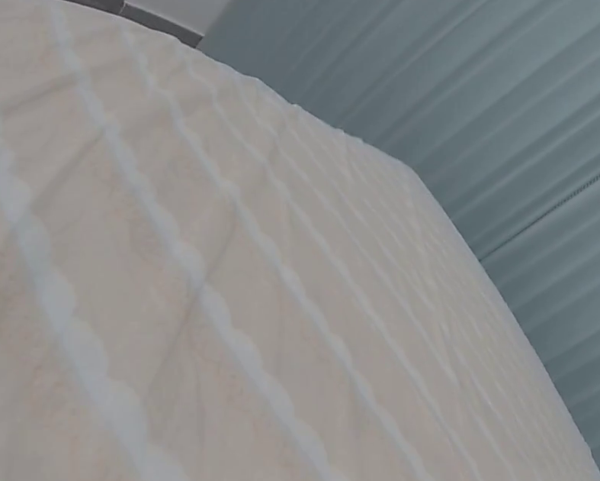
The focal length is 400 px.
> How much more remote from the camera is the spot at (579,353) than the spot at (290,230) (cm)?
76.8
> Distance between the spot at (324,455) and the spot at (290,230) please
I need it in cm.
17.9
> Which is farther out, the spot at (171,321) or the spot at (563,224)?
spot at (563,224)
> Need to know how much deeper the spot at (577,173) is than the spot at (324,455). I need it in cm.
94.4
